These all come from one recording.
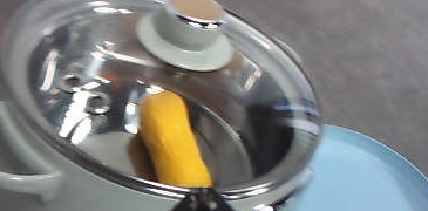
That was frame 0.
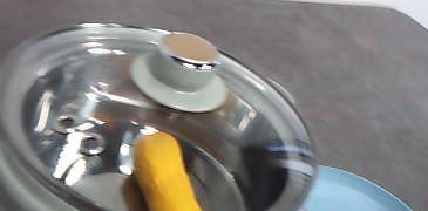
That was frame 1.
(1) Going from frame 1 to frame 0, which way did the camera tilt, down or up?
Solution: down
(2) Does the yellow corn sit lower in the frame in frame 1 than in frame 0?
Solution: yes
